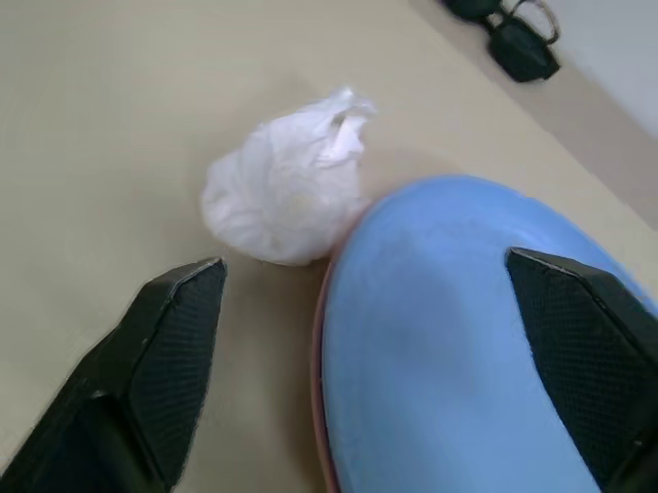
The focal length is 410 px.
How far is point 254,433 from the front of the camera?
0.425 ft

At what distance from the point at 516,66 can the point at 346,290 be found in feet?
1.13

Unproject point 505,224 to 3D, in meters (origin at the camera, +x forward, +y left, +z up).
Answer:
(0.217, -0.096, 0.010)

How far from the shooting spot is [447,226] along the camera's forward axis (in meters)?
0.20

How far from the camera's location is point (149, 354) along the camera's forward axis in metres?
0.06

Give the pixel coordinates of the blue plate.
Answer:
[452,359]

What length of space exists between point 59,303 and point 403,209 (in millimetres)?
140

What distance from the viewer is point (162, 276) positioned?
8.1cm

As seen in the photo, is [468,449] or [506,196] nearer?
[468,449]

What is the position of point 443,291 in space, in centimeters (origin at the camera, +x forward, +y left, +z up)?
(19.2, -5.6, -2.3)

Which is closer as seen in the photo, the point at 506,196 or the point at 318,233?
the point at 318,233

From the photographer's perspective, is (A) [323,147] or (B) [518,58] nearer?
(A) [323,147]

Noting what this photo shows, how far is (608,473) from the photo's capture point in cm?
6.6

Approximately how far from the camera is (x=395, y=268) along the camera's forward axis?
0.18m

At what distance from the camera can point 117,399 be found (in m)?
0.06

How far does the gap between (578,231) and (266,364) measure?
18.8cm

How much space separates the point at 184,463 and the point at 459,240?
169mm

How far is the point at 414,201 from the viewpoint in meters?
0.19
